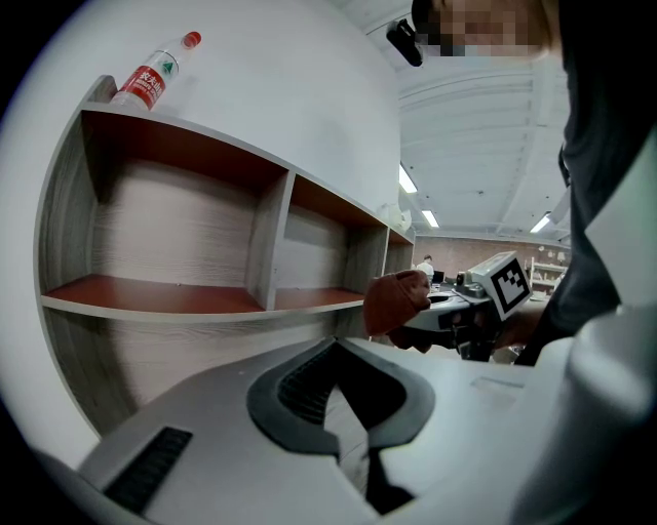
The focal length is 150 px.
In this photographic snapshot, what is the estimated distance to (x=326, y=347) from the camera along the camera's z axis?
3.70 inches

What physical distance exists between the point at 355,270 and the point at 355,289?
0.061 m

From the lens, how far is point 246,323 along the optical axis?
0.301 metres

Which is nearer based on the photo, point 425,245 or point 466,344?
point 466,344

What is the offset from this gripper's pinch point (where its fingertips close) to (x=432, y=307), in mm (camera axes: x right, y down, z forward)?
(127, 7, 70)

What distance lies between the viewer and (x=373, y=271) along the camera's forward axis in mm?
437

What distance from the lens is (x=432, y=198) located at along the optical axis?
3127mm

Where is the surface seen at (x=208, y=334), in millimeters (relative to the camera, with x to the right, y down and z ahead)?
(-245, 147, 246)

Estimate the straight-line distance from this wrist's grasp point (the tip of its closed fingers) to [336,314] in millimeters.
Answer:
411

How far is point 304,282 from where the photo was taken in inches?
15.84

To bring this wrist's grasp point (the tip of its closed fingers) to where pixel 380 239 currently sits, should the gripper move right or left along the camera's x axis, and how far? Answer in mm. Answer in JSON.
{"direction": "right", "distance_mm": 133}

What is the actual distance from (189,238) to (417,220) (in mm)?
5147

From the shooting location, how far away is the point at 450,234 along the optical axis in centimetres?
408.5

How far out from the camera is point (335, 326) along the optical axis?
1.668 ft

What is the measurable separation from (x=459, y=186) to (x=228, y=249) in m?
3.742

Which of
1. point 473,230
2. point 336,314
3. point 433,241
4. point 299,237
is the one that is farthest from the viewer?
point 433,241

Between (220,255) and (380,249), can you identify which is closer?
(220,255)

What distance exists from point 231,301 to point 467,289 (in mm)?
340

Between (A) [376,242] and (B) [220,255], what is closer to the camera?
(B) [220,255]

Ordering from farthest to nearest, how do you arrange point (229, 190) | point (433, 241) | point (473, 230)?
point (433, 241)
point (473, 230)
point (229, 190)

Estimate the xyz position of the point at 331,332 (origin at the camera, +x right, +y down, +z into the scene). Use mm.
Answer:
(-1, 242, 498)

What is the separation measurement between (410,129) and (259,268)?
2.499 meters

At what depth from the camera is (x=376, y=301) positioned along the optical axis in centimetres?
18.9

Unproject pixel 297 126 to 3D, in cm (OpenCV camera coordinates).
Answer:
(-9.0, -35.6, 32.5)

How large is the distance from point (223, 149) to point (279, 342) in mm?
418

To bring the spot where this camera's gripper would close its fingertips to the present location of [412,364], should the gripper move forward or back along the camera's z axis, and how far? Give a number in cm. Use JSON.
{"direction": "back", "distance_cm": 4.5}

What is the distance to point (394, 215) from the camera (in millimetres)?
476
